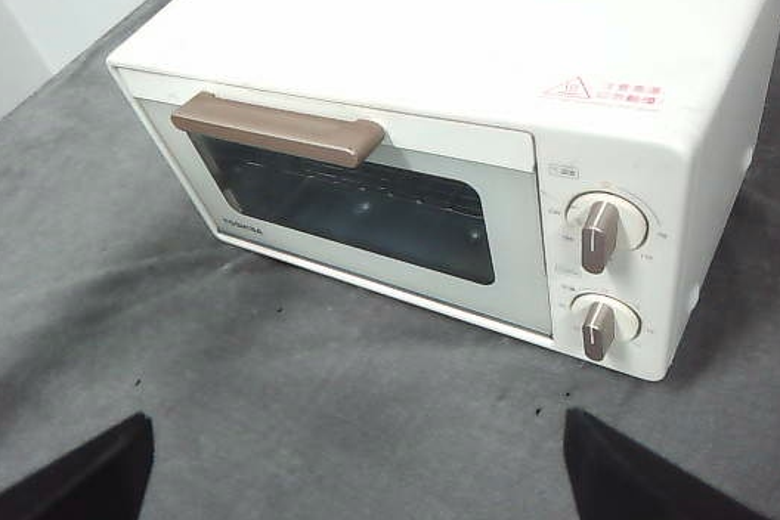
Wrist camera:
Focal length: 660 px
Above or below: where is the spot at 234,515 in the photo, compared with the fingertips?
The spot at 234,515 appears below the fingertips in the photo.
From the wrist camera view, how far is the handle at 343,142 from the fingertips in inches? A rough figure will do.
It's 9 in.
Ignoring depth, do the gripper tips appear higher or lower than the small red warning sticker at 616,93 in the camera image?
In the camera image, the gripper tips appear lower than the small red warning sticker at 616,93.
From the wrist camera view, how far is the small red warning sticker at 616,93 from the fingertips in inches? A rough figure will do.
It's 9 in.
